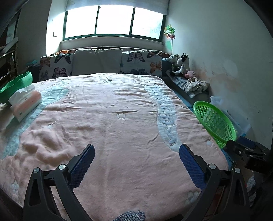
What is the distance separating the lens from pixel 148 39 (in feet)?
5.72

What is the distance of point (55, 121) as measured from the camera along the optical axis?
0.25 metres

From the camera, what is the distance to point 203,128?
310 millimetres

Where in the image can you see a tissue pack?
(25, 103)

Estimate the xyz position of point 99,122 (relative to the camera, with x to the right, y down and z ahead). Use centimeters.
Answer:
(-10.1, 1.9, 27.6)

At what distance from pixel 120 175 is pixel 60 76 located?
4.158 feet

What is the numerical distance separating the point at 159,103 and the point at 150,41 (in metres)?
1.91

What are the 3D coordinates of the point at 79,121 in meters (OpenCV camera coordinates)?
(-0.159, 0.018, 0.267)

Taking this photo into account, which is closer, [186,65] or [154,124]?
[154,124]

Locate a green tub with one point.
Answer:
(15, 85)

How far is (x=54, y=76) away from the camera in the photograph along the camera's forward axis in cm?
88.8

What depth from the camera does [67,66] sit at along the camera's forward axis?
3.056ft

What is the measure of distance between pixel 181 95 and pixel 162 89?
2.684 ft

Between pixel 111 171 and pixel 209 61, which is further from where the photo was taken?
pixel 209 61

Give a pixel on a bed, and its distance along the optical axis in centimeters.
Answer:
(119, 129), 27.0 centimeters

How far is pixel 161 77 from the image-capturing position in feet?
4.36

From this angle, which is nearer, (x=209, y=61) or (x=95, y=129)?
(x=95, y=129)

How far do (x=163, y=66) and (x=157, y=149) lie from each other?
1.41 m

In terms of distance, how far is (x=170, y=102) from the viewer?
0.41 metres

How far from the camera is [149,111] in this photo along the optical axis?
346 mm
